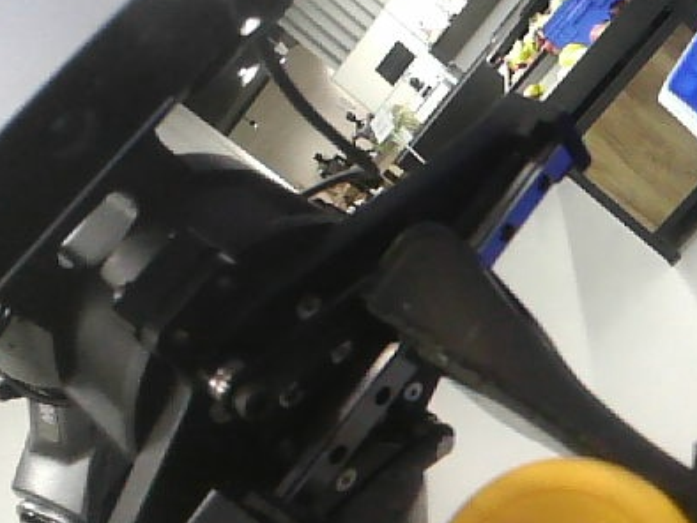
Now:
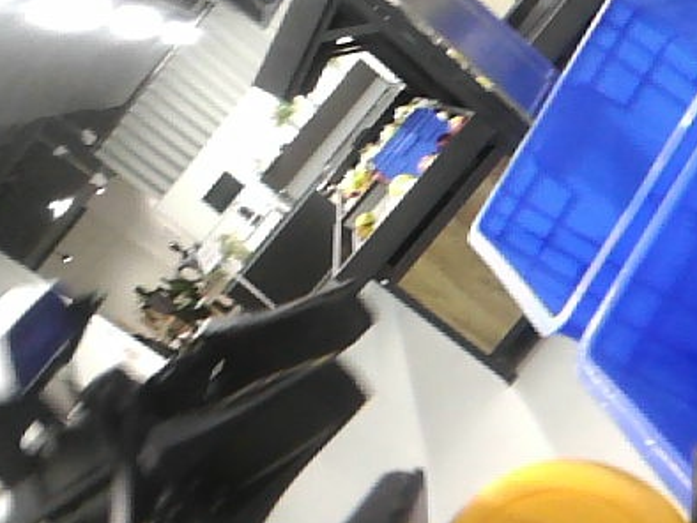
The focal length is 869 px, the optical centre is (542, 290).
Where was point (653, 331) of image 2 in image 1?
out of view
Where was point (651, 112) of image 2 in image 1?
out of view
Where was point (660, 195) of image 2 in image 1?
out of view
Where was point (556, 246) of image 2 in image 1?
out of view
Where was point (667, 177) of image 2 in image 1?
out of view
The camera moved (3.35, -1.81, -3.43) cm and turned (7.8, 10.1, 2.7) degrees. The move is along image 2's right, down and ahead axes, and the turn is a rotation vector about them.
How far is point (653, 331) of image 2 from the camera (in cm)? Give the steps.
Match in image 1: out of view, so can't triangulate
Estimated depth ≈ 54.5 cm
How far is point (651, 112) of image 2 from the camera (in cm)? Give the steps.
Match in image 1: out of view, so can't triangulate
Estimated depth ≈ 99.2 cm
